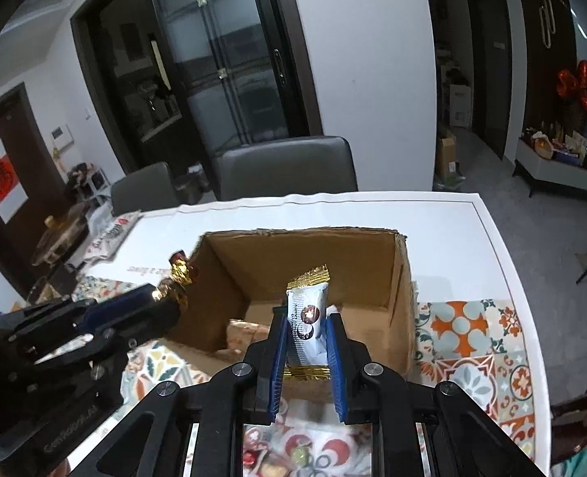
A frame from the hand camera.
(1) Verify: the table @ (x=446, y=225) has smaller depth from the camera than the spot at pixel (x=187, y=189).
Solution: Yes.
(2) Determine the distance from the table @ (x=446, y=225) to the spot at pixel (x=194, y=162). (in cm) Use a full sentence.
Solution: The distance from the table @ (x=446, y=225) to the spot at pixel (x=194, y=162) is 255.9 cm.
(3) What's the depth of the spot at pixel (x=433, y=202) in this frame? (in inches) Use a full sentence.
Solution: The distance between the lens and the spot at pixel (x=433, y=202) is 19.2 in.
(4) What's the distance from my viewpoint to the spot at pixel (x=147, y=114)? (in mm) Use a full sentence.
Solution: In camera coordinates, the spot at pixel (x=147, y=114) has a depth of 2280 mm.
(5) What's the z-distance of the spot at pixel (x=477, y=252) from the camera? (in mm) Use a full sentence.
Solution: In this image, the depth of the spot at pixel (x=477, y=252) is roughly 364 mm.
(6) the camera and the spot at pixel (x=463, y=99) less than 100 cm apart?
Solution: No.
